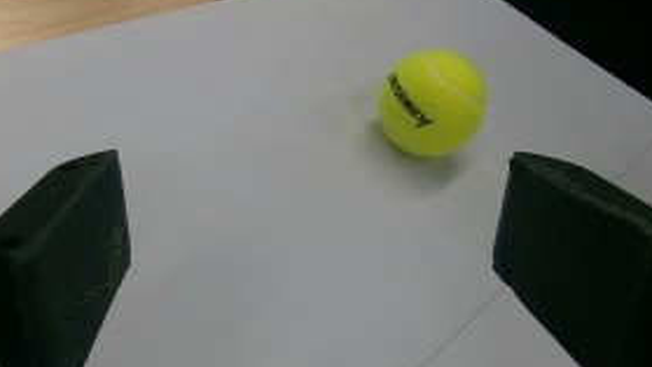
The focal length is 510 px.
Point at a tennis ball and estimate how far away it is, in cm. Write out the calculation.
Location: (433, 94)
Opposite edges: (379, 102), (487, 102)
Size in the image = 487 − 379 = 108 px
Real size ≈ 6.4 cm
Distance = focal length × real size / size in the image = 510 × 6.4 / 108 = 30.2 cm
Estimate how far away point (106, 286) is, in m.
0.095
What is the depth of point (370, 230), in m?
0.290
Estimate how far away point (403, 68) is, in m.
0.309
